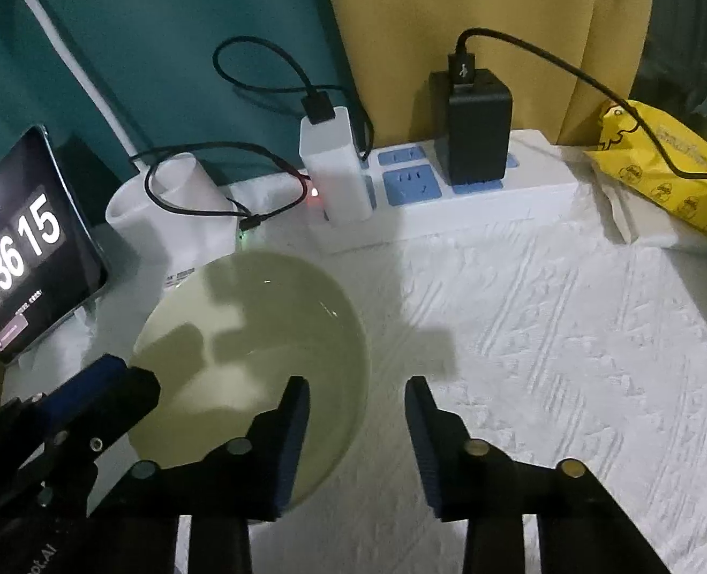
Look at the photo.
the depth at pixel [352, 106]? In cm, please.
22.2cm
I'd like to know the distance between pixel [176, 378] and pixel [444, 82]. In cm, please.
21.4cm
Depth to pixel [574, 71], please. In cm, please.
9.5cm
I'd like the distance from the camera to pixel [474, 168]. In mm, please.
184mm
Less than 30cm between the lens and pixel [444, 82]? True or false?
true
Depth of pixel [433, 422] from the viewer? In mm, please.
90mm
